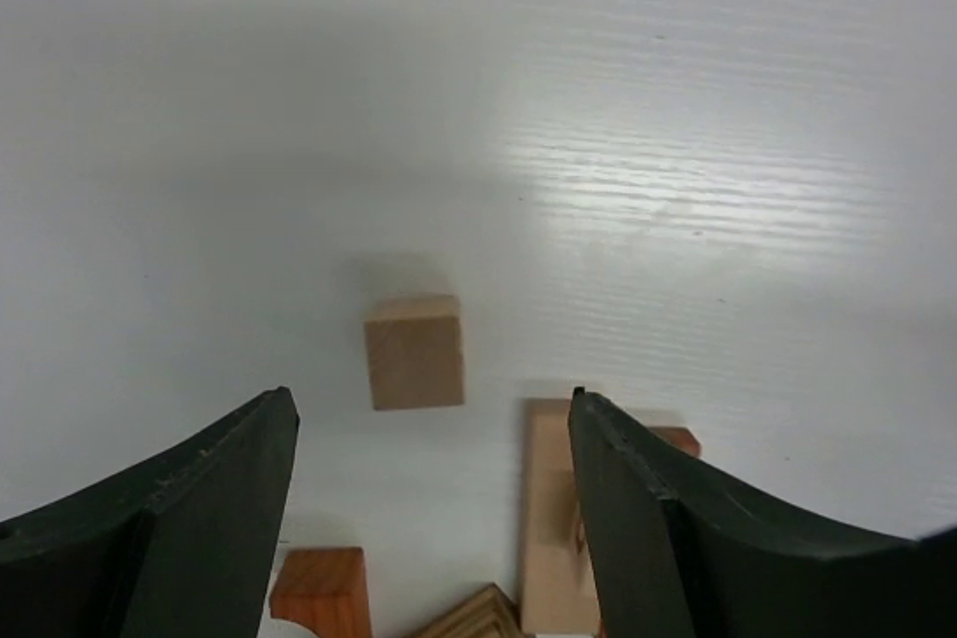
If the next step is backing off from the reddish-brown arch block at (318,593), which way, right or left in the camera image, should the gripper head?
right
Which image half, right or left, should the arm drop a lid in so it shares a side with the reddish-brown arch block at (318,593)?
left
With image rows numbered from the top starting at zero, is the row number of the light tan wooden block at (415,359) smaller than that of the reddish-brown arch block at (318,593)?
yes
